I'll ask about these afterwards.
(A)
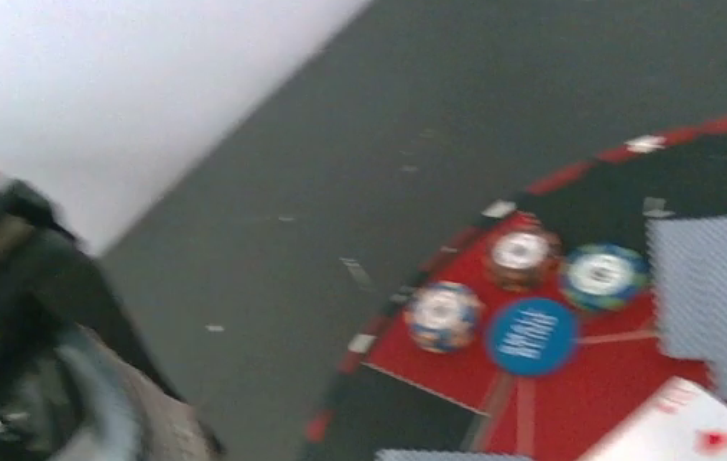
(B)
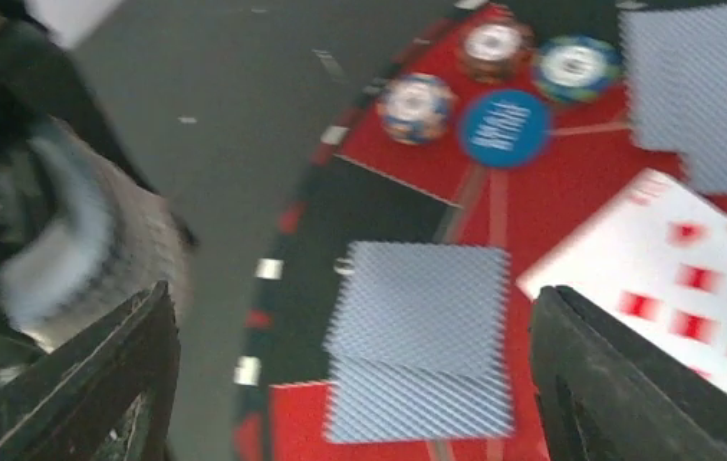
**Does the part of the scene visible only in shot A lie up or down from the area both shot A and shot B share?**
up

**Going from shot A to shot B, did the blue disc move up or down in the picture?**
up

